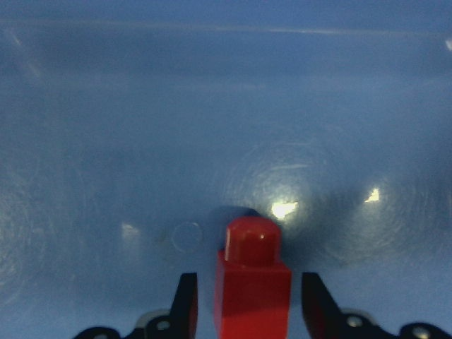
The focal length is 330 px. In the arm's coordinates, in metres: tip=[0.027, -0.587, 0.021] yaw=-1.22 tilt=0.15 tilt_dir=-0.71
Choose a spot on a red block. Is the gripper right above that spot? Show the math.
Red block: pixel (253, 282)
Where the gripper would land: (253, 288)
Error right in the image ≈ -0.003 m
Error up in the image ≈ 0.009 m
Image right, in the arm's axes = (cos(yaw), sin(yaw)) = (cos(-1.22), sin(-1.22)) = (0.344, -0.939)
Image up, in the arm's axes = (-sin(yaw), cos(yaw)) = (0.939, 0.344)
Move = error right × image right + error up × image up = -0.003 × (0.344, -0.939) + 0.009 × (0.939, 0.344) = (0.007, 0.006) m
New position = tip + move = (0.027, -0.587) + (0.007, 0.006) = (0.034, -0.581) m
Length of the move = √(0.007² + 0.006²) = 0.009 m
Lined up (within 0.02 m)? 0.009 < 0.02, so yes
